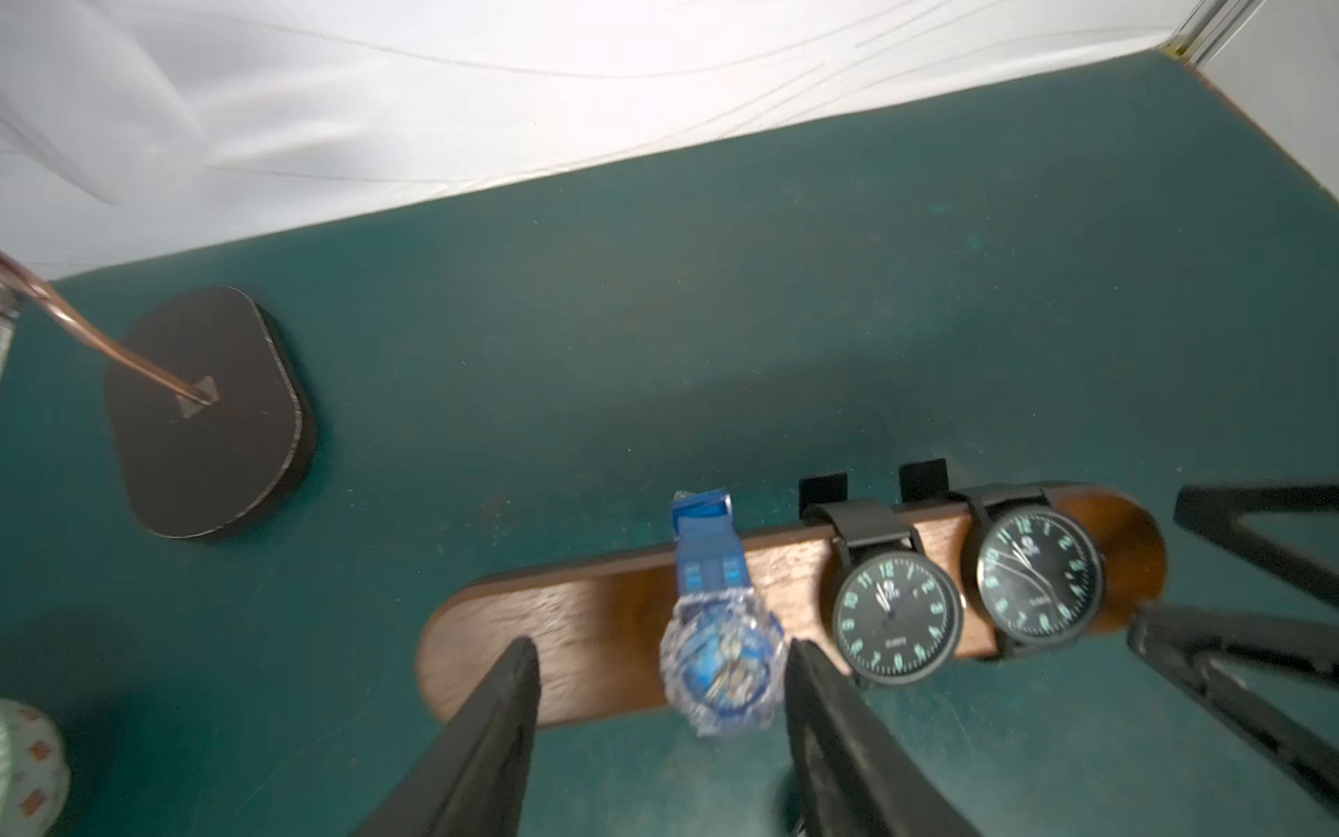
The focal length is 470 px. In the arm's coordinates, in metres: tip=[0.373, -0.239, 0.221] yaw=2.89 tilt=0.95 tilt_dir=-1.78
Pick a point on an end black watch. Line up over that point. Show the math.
End black watch: pixel (1040, 577)
Spot straight below the gripper: (669, 666)
Error right in the picture ≈ 0.115 m
Error up in the picture ≈ 0.023 m
Picture right, in the arm's axes = (cos(yaw), sin(yaw)) = (cos(2.89), sin(2.89)) = (-0.969, 0.249)
Picture up, in the arm's axes = (-sin(yaw), cos(yaw)) = (-0.249, -0.969)
Move = error right × picture right + error up × picture up = 0.115 × (-0.969, 0.249) + 0.023 × (-0.249, -0.969) = (-0.117, 0.006) m
New position = tip + move = (0.373, -0.239) + (-0.117, 0.006) = (0.256, -0.233) m
Distance to move = √((-0.117)² + 0.006²) = 0.117 m
Lined up before moving (within 0.02 m)? 0.117 ≥ 0.02, so no
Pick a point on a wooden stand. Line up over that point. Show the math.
Wooden stand: pixel (579, 624)
Spot straight below the gripper: (669, 666)
Error right in the picture ≈ -0.030 m
Error up in the picture ≈ 0.011 m
Picture right, in the arm's axes = (cos(yaw), sin(yaw)) = (cos(2.89), sin(2.89)) = (-0.969, 0.249)
Picture up, in the arm's axes = (-sin(yaw), cos(yaw)) = (-0.249, -0.969)
Move = error right × picture right + error up × picture up = -0.030 × (-0.969, 0.249) + 0.011 × (-0.249, -0.969) = (0.026, -0.018) m
New position = tip + move = (0.373, -0.239) + (0.026, -0.018) = (0.399, -0.257) m
Distance to move = √(0.026² + (-0.018)²) = 0.032 m
Lined up before moving (within 0.02 m)? 0.032 ≥ 0.02, so no
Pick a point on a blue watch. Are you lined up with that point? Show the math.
Blue watch: pixel (725, 667)
Spot straight below the gripper: (669, 666)
Error right in the picture ≈ 0.016 m
Error up in the picture ≈ 0.000 m
Picture right, in the arm's axes = (cos(yaw), sin(yaw)) = (cos(2.89), sin(2.89)) = (-0.969, 0.249)
Picture up, in the arm's axes = (-sin(yaw), cos(yaw)) = (-0.249, -0.969)
Move = error right × picture right + error up × picture up = 0.016 × (-0.969, 0.249) + 0.000 × (-0.249, -0.969) = (-0.016, 0.004) m
New position = tip + move = (0.373, -0.239) + (-0.016, 0.004) = (0.357, -0.235) m
Distance to move = √((-0.016)² + 0.004²) = 0.016 m
Lined up (within 0.02 m)? 0.016 < 0.02, so yes
